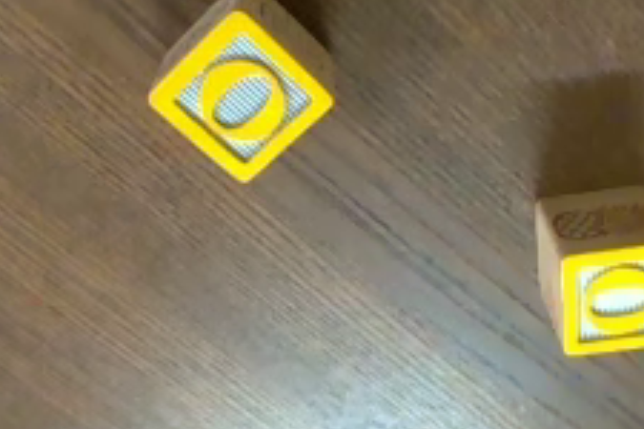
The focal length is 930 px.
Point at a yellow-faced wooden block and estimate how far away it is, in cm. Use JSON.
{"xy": [608, 241], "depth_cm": 22.6}
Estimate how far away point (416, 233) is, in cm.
25.6
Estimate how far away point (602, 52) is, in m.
0.23
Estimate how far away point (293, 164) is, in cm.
24.7
